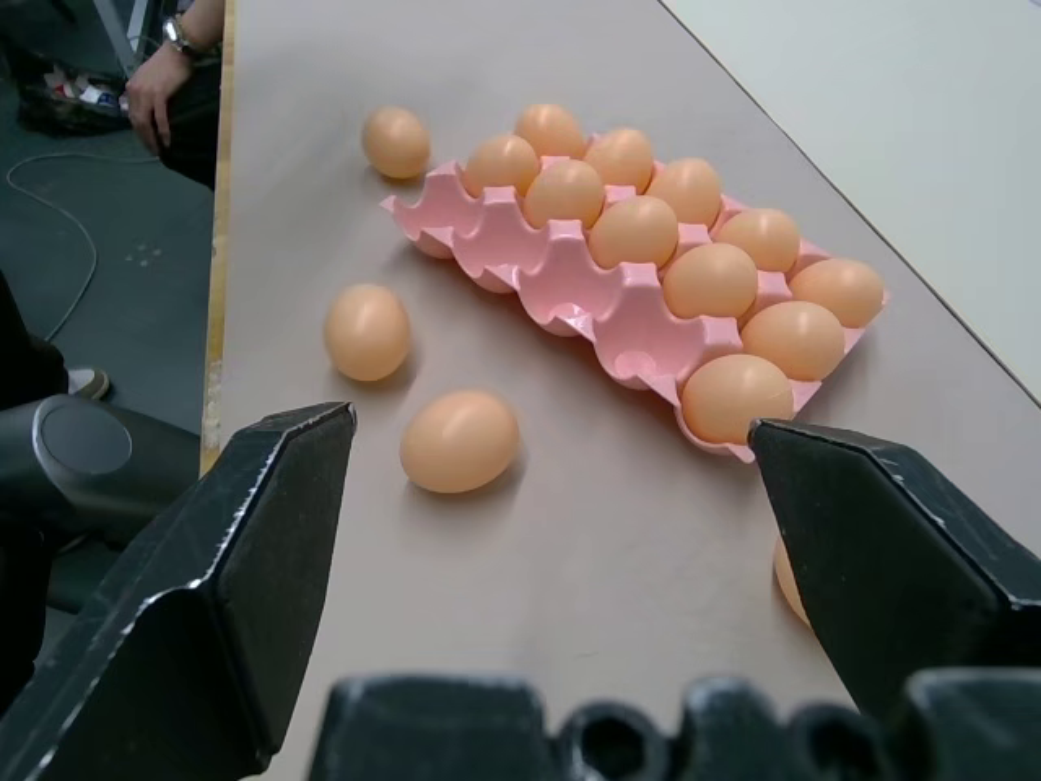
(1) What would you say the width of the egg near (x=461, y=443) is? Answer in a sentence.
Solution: I'd estimate 4.7 cm.
